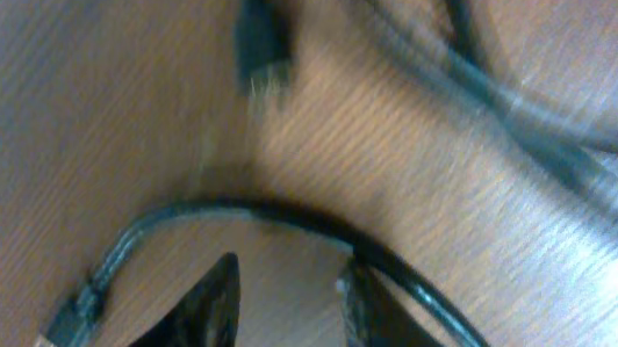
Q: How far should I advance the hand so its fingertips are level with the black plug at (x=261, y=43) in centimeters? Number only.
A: 3.6
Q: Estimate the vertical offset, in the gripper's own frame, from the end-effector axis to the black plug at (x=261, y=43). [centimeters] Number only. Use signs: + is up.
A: +5.1
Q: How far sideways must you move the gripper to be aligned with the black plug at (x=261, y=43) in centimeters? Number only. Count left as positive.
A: +1.0
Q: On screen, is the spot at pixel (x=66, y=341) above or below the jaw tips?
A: below
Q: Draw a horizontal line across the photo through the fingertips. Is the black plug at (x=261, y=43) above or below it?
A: above
